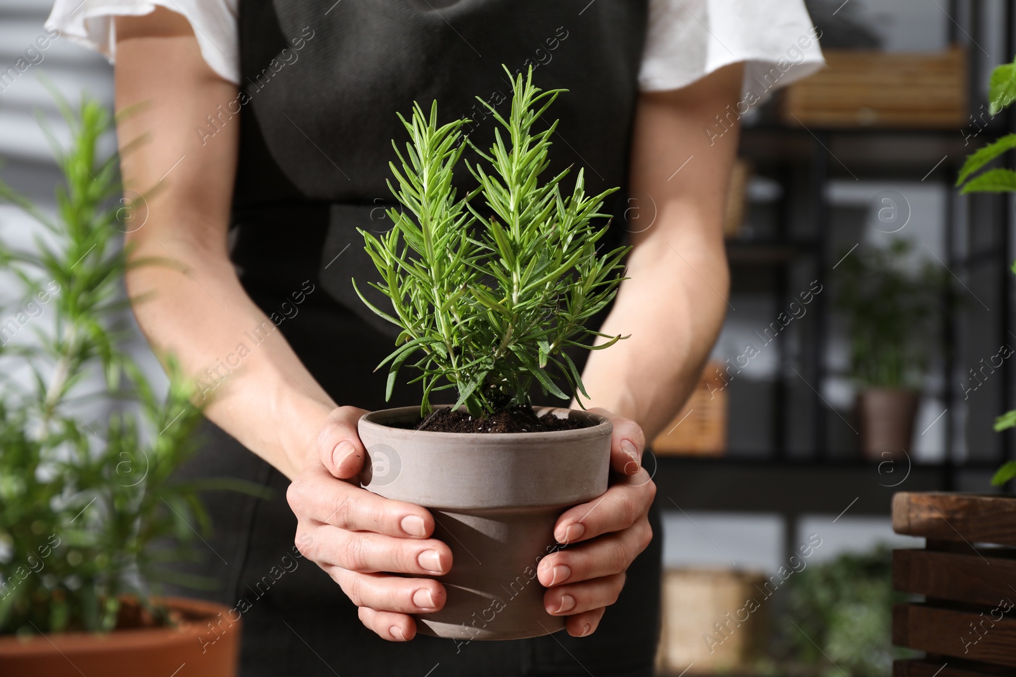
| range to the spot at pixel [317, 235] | 87 centimetres |
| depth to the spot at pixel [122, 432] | 41 centimetres |
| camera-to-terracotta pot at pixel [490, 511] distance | 51 centimetres |
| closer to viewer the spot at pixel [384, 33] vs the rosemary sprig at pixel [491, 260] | the rosemary sprig at pixel [491, 260] |
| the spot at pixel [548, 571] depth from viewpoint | 53 centimetres |
